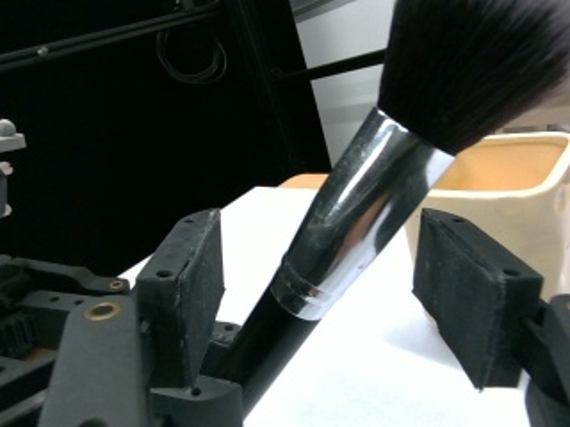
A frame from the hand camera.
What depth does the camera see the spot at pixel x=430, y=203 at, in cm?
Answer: 20.7cm
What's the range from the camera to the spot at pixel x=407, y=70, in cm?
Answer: 7.5cm
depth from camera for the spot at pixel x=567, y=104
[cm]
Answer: 120.1cm
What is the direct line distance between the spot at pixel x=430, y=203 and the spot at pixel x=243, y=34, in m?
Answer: 1.456m
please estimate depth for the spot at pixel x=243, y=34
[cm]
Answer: 147.2cm
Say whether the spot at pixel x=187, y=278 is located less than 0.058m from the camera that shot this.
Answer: no
